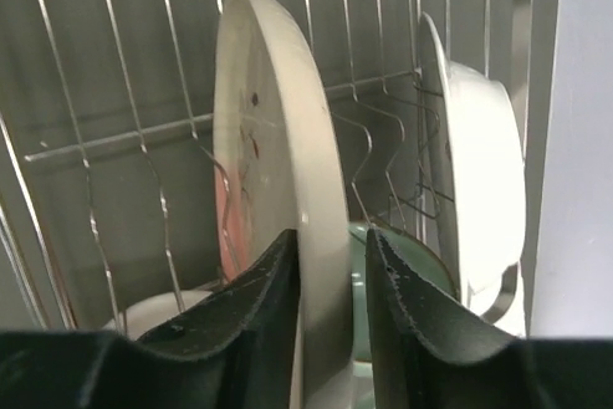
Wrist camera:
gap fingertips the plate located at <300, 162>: 3 cm
